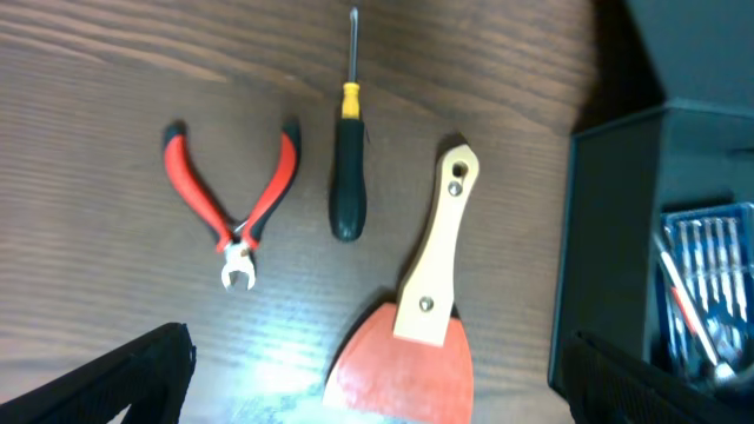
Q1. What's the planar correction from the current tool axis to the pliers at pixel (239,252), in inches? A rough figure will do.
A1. In the end effector's frame, pointing the fingers straight at the pliers at pixel (239,252) calls for a shift of 3 inches to the left and 2 inches down.

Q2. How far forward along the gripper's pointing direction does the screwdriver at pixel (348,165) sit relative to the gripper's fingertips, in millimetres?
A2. About 157 millimetres along the axis.

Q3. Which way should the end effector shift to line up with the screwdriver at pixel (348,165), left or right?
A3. Should be left.

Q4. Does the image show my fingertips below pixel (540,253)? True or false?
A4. True.

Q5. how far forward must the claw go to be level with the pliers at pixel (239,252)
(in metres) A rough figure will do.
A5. The pliers at pixel (239,252) is 0.13 metres ahead.

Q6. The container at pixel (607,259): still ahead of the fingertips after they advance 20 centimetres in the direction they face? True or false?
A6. false

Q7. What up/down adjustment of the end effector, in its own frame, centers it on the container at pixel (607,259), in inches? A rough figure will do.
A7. It's 2 inches down.

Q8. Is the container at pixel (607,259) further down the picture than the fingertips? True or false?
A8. False.

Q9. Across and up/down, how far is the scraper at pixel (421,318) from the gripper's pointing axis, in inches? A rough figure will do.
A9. You'd move 1 inch to the right and 4 inches down.

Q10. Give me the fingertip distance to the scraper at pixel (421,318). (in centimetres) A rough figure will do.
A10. Around 16 centimetres, I'd say.

